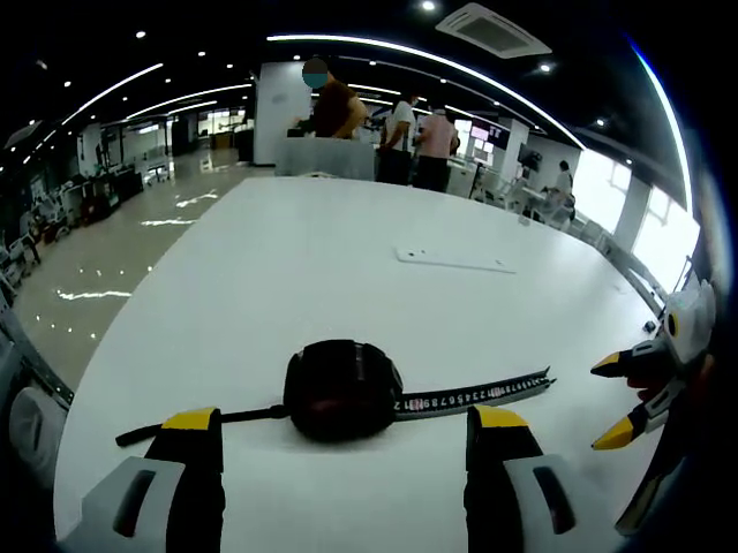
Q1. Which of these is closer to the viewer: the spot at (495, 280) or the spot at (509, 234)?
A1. spot at (495, 280)

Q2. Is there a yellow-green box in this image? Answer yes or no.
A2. no

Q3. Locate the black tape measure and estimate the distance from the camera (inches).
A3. (343, 389), 5.7 inches

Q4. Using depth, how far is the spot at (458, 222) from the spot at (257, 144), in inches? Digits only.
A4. 218.8

